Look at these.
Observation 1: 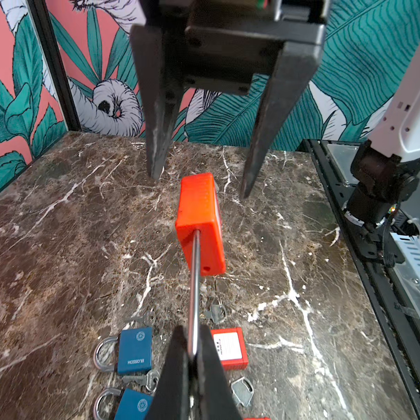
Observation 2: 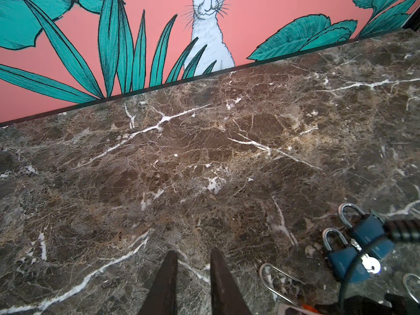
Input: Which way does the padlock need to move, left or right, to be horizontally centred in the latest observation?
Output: left
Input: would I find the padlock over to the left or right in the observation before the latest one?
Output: left
